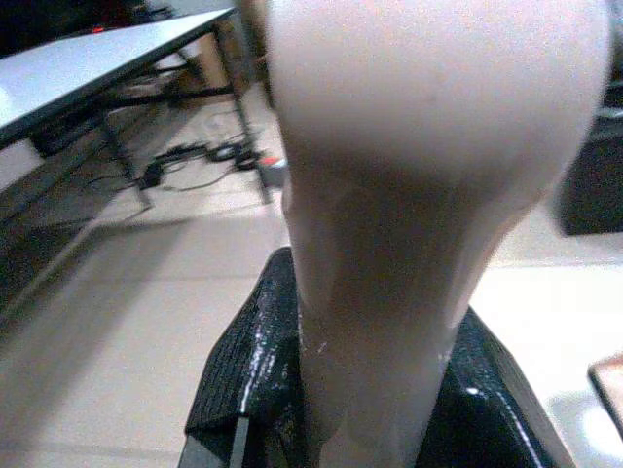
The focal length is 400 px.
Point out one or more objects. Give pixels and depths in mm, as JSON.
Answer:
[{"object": "beige broom handle", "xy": [419, 195], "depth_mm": 56}]

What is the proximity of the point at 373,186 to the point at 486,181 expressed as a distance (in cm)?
1.6

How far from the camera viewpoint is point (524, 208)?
6.4 cm

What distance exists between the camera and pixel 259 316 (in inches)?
2.47

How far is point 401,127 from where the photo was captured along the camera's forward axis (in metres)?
0.054

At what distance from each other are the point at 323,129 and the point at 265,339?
32 millimetres

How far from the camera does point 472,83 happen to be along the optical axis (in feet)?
0.176

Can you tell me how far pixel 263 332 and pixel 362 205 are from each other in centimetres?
2.4

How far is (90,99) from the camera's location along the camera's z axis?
665 millimetres

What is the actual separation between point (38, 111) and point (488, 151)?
2.329ft

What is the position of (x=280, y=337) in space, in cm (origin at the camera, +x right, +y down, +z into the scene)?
(-0.5, 1.6, 6.0)

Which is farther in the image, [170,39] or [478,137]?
[170,39]

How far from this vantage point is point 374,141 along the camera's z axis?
0.055 m

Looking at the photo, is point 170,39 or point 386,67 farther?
point 170,39

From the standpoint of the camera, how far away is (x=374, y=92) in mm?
55

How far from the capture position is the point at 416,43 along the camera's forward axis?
0.176 ft

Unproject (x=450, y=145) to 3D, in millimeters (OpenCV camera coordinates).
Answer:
(19, -12, 55)
